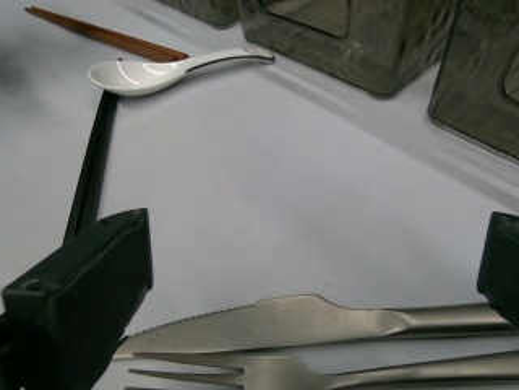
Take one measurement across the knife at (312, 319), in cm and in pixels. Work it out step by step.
True size ≈ 1.9 cm
Endpoints: (311, 294), (314, 343)
Apparent size = √((314 − 311)² + (343 − 294)²) = 49 px
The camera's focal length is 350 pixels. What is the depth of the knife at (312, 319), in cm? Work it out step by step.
Distance = focal length × true size / apparent size = 350 × 1.9 / 49 = 13.6 cm
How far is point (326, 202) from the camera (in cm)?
18.1
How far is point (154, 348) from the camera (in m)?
0.140
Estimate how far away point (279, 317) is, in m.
0.143
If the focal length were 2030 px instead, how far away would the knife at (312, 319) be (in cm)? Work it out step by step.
Distance = focal length × true size / apparent size = 2030 × 1.9 / 49 = 78.7 cm
